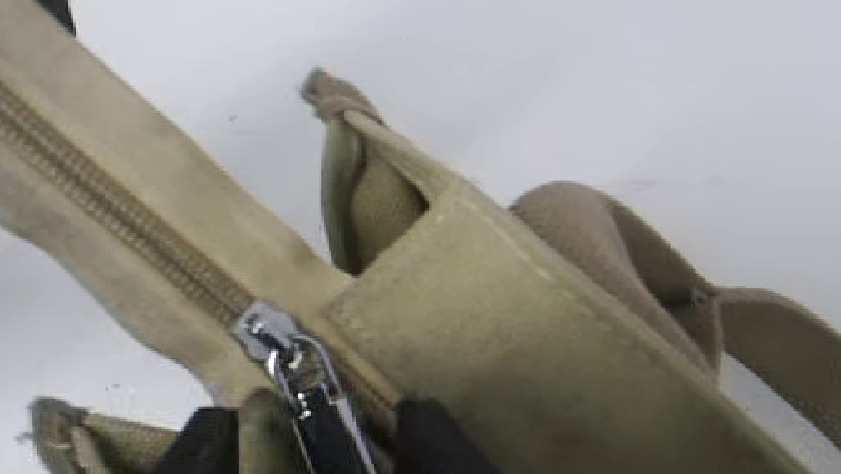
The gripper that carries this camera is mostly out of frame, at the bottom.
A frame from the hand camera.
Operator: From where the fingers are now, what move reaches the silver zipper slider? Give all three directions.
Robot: Right by 0.4 cm / up by 0.2 cm / back by 0.1 cm
